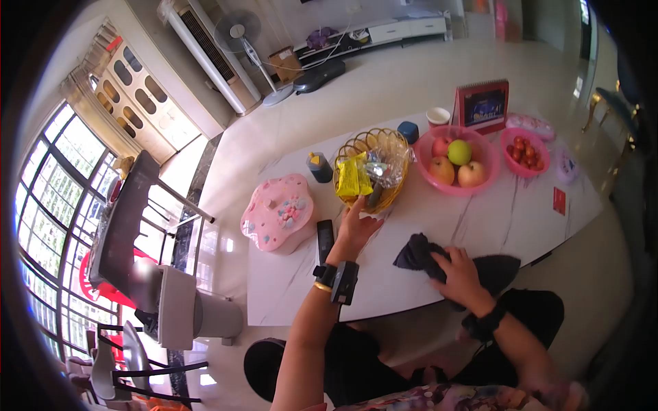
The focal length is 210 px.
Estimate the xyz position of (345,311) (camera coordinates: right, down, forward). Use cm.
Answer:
(1.8, 24.7, 44.8)

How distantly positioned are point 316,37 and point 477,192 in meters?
2.293

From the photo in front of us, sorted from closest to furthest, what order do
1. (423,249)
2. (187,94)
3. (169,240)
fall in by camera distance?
(423,249) → (169,240) → (187,94)

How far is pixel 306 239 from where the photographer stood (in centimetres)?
55.9

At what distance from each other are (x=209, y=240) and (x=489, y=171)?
4.837 meters

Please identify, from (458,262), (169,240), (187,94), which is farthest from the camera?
(187,94)

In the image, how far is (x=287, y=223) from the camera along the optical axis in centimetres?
50.4

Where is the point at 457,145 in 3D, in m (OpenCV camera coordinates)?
(0.283, -0.141, 0.423)

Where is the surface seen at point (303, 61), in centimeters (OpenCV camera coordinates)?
(-39.0, -168.6, 202.6)

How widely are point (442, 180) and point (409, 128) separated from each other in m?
0.166

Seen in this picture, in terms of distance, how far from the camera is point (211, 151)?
79.64 inches

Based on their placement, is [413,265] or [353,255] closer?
[353,255]

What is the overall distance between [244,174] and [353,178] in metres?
1.380

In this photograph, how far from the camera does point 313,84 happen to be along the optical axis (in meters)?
1.781

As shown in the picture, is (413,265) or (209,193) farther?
(209,193)

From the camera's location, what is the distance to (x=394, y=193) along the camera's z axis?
0.460 meters

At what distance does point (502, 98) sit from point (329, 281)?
0.690 metres

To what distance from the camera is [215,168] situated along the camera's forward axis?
180.1 centimetres

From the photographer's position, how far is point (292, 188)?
0.558m

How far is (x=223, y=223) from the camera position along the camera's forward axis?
132.7cm

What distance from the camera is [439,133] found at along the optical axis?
0.552 metres

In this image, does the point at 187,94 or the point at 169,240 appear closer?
the point at 169,240

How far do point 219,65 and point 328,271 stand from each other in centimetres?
229.8
